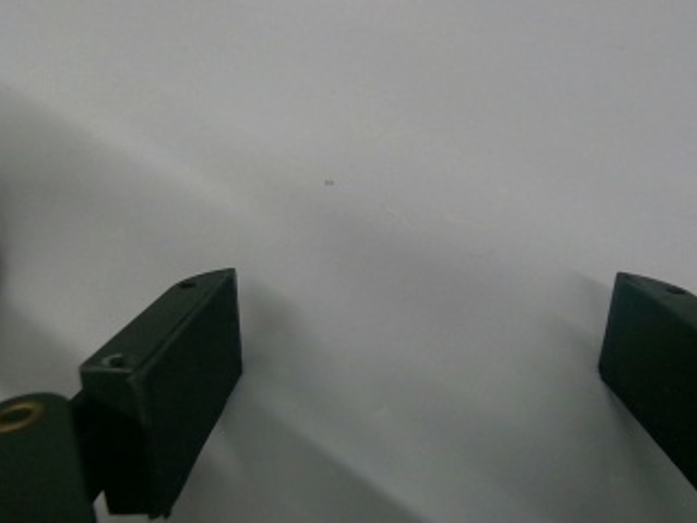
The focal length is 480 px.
Who's farther from the camera here, the point at x=508, y=397 or the point at x=31, y=70? Answer in a sentence.
Of the point at x=508, y=397 and the point at x=31, y=70, the more remote from the camera is the point at x=31, y=70.

For this image, is the point at x=205, y=168 less than 200 millimeters away from the camera? Answer yes or no.
yes

I want to know how far the point at x=508, y=397 is from the point at x=147, y=107. Answer in a sentence.
Measured in 3D, the distance from the point at x=508, y=397 to the point at x=147, y=107 is 126 millimeters.

Measure how far the point at x=268, y=345 and the point at x=31, y=70 are from each other. Answer in a sentence.
The distance separating the point at x=268, y=345 and the point at x=31, y=70 is roughly 122 millimeters.

How far does the camera sit from the point at x=92, y=227? Answer in a sentence.
Seen from the camera, the point at x=92, y=227 lies at a depth of 122 millimeters.

Estimate depth: the point at x=268, y=345. Answer in a sentence.
Judging by eye, the point at x=268, y=345 is 104 millimeters from the camera.

is the point at x=271, y=430 nearer to camera compared to the point at x=147, y=107
Answer yes or no.
yes

